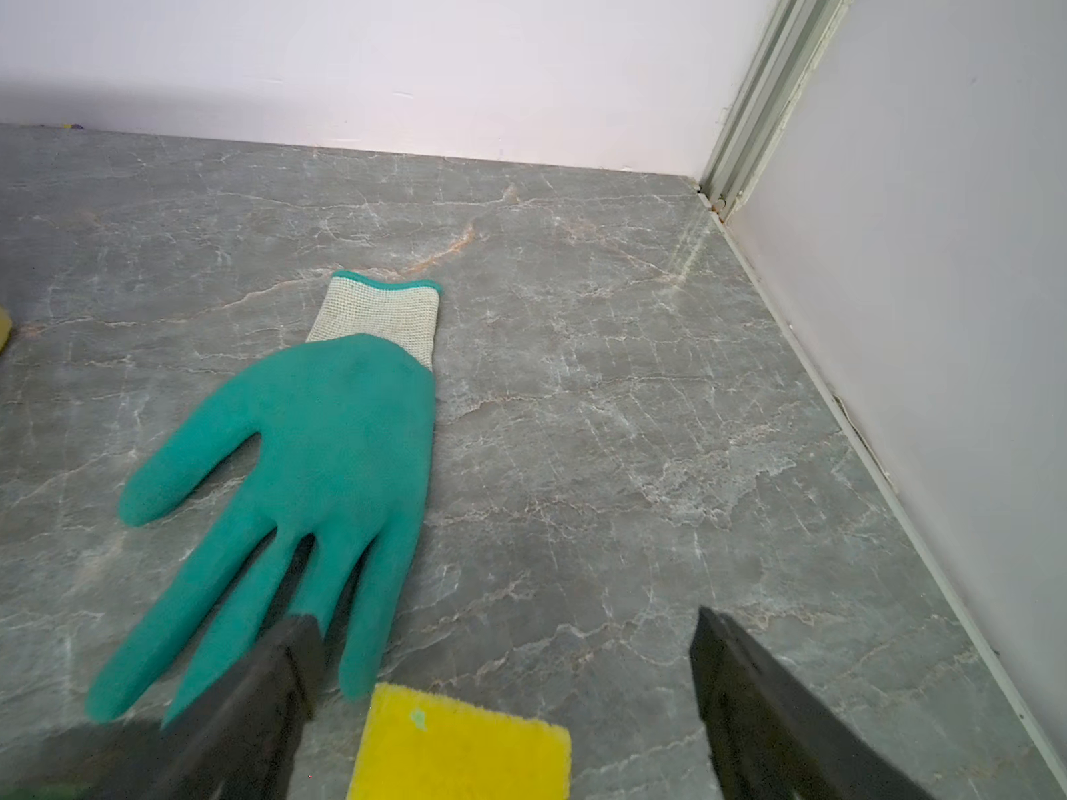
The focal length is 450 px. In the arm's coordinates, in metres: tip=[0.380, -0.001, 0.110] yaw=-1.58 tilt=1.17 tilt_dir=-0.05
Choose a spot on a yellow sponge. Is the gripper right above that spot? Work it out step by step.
Yellow sponge: at (461, 744)
Where the gripper would land: (480, 702)
Gap right in the image ≈ -0.006 m
Gap up in the image ≈ -0.010 m
Image right, in the arm's axes = (cos(yaw), sin(yaw)) = (cos(-1.58), sin(-1.58)) = (-0.009, -1.000)
Image up, in the arm's axes = (-sin(yaw), cos(yaw)) = (1.000, -0.009)
Move = gap right × image right + gap up × image up = -0.006 × (-0.009, -1.000) + (-0.010) × (1.000, -0.009) = (-0.010, 0.006) m
Goal = tip + move = (0.380, -0.001) + (-0.010, 0.006) = (0.370, 0.005) m
Distance to move = √((-0.010)² + 0.006²) = 0.012 m
Lined up (within 0.02 m)? 0.012 < 0.02, so yes
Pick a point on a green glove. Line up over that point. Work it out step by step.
Green glove: at (329, 471)
Where the gripper would land: (480, 702)
Gap right in the image ≈ -0.068 m
Gap up in the image ≈ 0.075 m
Image right, in the arm's axes = (cos(yaw), sin(yaw)) = (cos(-1.58), sin(-1.58)) = (-0.009, -1.000)
Image up, in the arm's axes = (-sin(yaw), cos(yaw)) = (1.000, -0.009)
Move = gap right × image right + gap up × image up = -0.068 × (-0.009, -1.000) + 0.075 × (1.000, -0.009) = (0.076, 0.067) m
Goal = tip + move = (0.380, -0.001) + (0.076, 0.067) = (0.456, 0.066) m
Distance to move = √(0.076² + 0.067²) = 0.101 m
Lined up before moving (within 0.02 m)? 0.101 ≥ 0.02, so no
